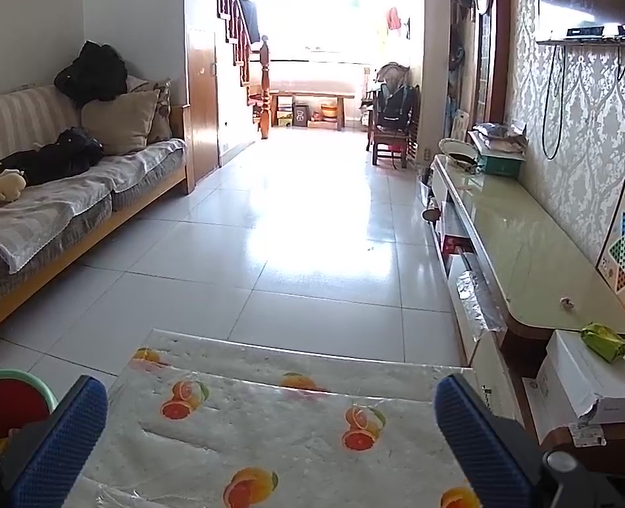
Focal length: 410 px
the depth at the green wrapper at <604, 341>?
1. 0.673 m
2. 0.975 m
1. 0.673 m
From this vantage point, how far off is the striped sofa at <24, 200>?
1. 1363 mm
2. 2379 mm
1. 1363 mm
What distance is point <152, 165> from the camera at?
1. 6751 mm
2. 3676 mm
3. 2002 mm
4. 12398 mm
3. 2002 mm
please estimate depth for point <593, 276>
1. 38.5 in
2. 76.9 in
1. 38.5 in
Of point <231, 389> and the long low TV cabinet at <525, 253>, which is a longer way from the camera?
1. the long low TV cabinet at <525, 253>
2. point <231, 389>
1. the long low TV cabinet at <525, 253>
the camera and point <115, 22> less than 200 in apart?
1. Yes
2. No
1. Yes
